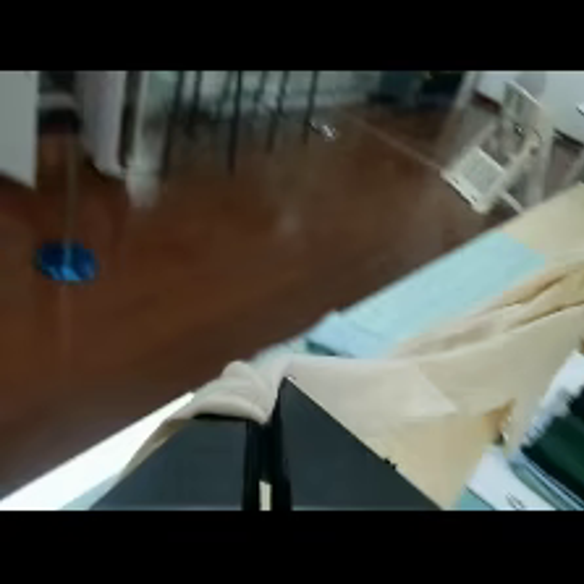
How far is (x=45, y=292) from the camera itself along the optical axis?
201.4 centimetres

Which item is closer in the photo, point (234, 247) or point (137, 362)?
point (137, 362)

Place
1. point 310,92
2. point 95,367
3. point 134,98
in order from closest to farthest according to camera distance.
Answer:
point 95,367 < point 134,98 < point 310,92

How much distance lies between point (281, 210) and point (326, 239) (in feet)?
0.89

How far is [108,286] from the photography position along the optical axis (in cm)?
213.4

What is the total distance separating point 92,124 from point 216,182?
676 mm

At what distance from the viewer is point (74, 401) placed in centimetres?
169.5

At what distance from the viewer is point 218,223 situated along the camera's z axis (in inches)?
106.91

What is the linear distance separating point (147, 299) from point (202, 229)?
22.87 inches

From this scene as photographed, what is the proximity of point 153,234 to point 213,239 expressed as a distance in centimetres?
25.4

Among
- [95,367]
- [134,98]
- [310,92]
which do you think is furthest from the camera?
[310,92]

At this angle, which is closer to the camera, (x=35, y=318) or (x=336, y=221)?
(x=35, y=318)

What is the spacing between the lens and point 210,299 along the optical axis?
2.26 metres

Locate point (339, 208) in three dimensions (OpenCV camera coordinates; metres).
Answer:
(0.241, -0.430, 3.240)

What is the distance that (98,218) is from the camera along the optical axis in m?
2.44

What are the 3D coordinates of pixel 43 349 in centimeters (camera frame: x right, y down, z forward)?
(-72.6, 16.8, 181.3)

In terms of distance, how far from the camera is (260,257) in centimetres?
259.6

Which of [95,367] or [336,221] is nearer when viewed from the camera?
[95,367]

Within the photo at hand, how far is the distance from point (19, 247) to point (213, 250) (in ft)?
2.40

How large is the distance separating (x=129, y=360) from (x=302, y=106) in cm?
254.0

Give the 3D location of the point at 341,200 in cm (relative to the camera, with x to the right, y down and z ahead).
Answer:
(26.1, -48.3, 332.7)

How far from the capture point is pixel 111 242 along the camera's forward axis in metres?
2.35

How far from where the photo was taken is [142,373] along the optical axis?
6.096 ft
